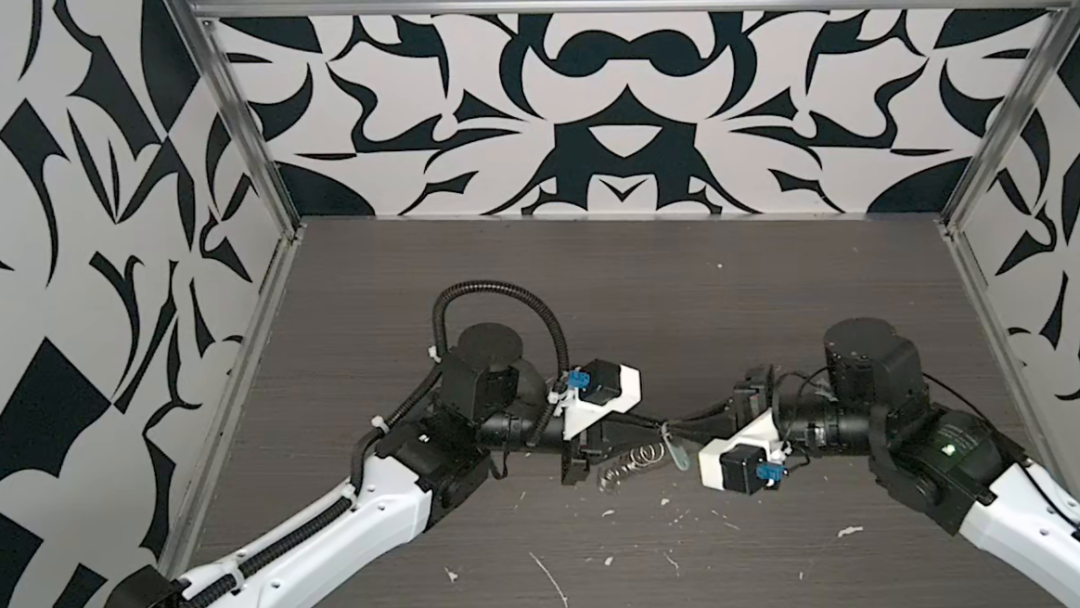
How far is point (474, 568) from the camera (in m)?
0.86
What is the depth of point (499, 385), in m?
0.61
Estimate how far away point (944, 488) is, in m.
0.52
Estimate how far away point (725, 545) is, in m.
0.88
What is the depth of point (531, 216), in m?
1.27
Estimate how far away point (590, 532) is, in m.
0.89
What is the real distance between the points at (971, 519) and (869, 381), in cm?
12.0
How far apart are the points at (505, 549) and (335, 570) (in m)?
0.39
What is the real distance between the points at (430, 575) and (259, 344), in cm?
49.1
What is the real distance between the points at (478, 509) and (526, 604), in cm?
13.4
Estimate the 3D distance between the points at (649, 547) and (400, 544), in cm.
40.4
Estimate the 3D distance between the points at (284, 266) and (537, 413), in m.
0.80
